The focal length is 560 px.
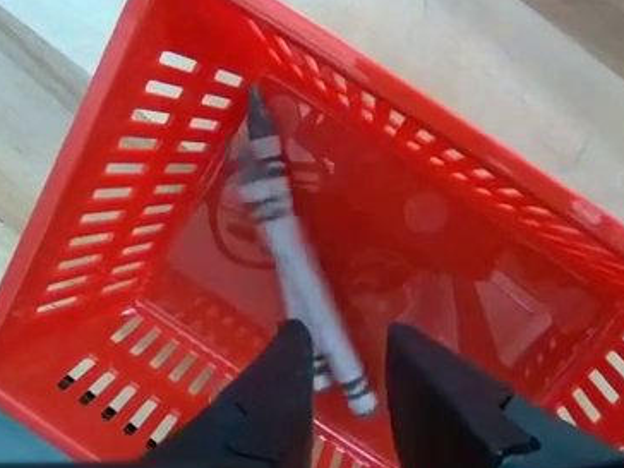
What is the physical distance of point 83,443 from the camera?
131 mm

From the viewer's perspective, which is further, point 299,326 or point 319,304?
point 319,304

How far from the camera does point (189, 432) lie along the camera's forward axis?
0.206 feet

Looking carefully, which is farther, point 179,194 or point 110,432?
point 179,194

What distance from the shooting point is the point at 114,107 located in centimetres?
11.4

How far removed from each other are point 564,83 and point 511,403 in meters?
0.107

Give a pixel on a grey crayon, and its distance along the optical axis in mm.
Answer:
[294,259], 164 mm

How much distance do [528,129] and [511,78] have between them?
0.015 m

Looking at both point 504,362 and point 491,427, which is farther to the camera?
point 504,362

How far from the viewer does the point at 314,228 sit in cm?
16.7

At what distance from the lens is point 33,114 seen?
0.582ft

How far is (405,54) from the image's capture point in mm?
154

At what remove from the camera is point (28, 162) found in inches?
7.15

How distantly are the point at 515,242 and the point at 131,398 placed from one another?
11.5cm

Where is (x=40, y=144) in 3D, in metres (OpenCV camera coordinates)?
(-0.088, -0.029, 0.179)

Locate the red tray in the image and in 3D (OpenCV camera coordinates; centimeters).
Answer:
[115,242], at (-5.3, 0.2, 14.9)

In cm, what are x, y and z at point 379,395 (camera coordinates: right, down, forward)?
(2.1, 5.1, 17.4)

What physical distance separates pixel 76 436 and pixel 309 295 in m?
0.072

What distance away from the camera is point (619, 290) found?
0.148m
